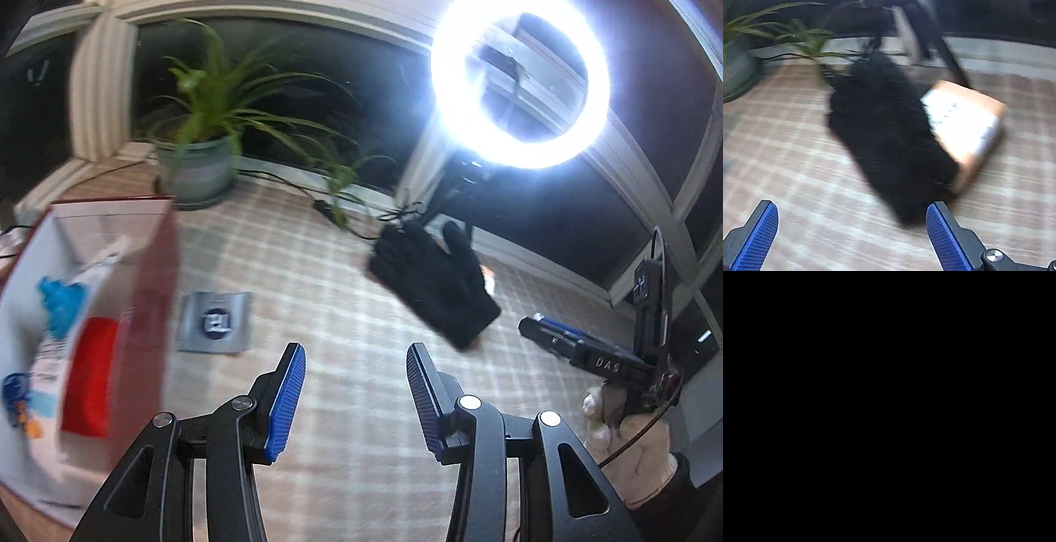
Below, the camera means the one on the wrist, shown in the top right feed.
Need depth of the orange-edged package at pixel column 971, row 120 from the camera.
Approximately 0.247 metres.
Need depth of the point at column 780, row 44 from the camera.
Approximately 0.519 metres.
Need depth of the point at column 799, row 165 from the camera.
Approximately 0.304 metres.
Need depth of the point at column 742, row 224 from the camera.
Approximately 0.254 metres.
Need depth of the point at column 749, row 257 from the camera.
Approximately 0.071 metres.
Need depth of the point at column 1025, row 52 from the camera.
Approximately 0.353 metres.
